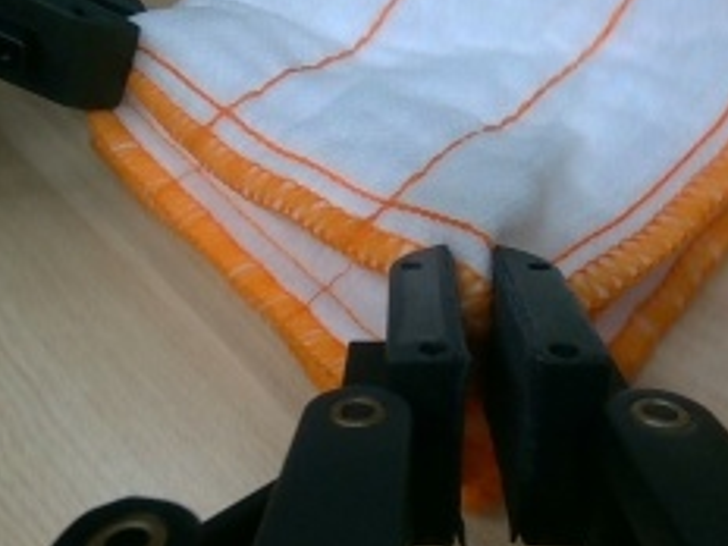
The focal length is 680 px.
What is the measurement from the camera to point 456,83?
0.137m

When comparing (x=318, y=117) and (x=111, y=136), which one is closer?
(x=318, y=117)

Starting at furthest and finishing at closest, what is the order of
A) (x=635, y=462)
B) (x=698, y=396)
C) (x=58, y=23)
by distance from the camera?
1. (x=58, y=23)
2. (x=698, y=396)
3. (x=635, y=462)

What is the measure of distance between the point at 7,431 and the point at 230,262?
6.7 cm

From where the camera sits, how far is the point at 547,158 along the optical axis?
11.2 cm

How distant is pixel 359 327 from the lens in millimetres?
108

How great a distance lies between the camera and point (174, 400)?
146 millimetres

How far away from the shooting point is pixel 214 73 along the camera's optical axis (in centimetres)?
14.2

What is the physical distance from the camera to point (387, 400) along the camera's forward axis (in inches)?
2.71

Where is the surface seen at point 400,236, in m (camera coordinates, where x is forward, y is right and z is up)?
(0.101, 0.005, 0.005)

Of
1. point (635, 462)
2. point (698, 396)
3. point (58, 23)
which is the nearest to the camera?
point (635, 462)

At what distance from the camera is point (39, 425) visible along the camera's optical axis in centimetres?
15.1

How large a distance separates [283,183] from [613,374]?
0.066 meters

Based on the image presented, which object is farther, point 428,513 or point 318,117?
point 318,117

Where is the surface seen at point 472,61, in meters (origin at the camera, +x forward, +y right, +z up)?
(0.142, 0.023, 0.044)

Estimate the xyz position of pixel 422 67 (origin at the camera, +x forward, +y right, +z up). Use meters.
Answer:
(0.146, 0.013, 0.044)

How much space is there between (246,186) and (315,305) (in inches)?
1.00

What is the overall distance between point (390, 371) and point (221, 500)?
0.238 ft

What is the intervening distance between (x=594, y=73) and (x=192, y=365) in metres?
0.101

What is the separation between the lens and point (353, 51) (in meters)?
0.157

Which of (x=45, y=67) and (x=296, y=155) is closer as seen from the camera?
(x=296, y=155)

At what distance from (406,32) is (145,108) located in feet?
0.199

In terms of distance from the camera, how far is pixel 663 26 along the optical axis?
0.123 m
